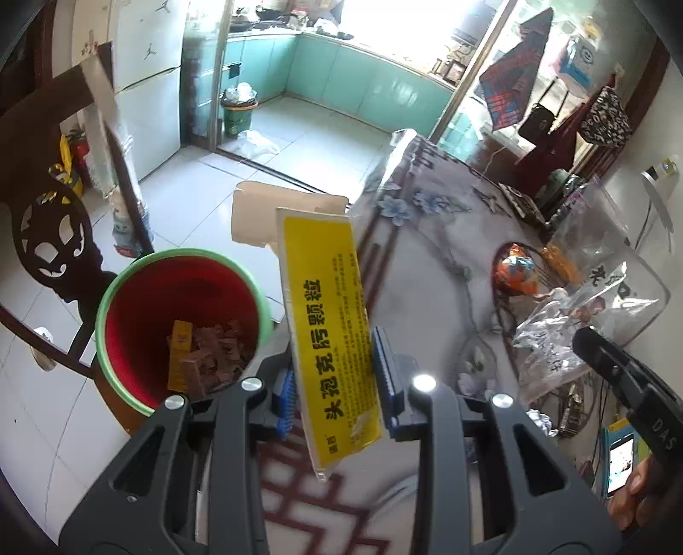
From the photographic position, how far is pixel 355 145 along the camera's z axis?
202.5cm

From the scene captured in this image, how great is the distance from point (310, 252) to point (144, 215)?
0.547 m

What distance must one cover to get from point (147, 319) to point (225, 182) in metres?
1.227

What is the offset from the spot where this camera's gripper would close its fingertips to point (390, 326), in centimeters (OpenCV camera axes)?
(5.6, 2.9, 14.6)

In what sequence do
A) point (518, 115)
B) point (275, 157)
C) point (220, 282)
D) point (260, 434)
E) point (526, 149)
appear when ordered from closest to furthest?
point (260, 434) < point (220, 282) < point (518, 115) < point (526, 149) < point (275, 157)

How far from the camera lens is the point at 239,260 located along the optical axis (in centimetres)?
111.6

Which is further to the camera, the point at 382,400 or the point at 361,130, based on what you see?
the point at 361,130

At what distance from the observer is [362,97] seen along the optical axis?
2.206 meters

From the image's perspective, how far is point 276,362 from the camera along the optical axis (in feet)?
0.308

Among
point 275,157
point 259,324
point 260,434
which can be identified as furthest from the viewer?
point 275,157

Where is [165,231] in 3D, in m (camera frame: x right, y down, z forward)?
(-0.849, -0.175, 1.072)

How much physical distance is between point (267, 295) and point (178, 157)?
117.1 centimetres

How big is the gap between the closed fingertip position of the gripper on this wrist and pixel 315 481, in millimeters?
151

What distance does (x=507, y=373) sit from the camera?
0.285m

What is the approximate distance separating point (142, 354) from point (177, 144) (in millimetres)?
1589

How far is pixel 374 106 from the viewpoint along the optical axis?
2.250m

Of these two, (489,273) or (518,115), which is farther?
(518,115)

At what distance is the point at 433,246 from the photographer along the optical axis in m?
0.378

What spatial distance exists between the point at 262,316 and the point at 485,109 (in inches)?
46.17

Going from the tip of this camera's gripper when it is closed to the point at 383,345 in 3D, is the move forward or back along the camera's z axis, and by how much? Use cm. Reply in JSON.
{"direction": "back", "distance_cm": 2.8}

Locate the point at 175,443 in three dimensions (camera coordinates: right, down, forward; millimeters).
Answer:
(-44, 47, 48)

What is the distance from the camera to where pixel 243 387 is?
0.076 metres

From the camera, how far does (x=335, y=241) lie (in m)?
0.116

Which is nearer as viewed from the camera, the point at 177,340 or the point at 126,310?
the point at 126,310

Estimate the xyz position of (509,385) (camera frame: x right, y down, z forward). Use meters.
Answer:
(0.230, 0.160, 0.274)

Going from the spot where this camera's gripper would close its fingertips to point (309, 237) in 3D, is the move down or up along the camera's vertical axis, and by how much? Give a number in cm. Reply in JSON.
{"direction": "up", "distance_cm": 4.7}

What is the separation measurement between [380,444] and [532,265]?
1.108 ft
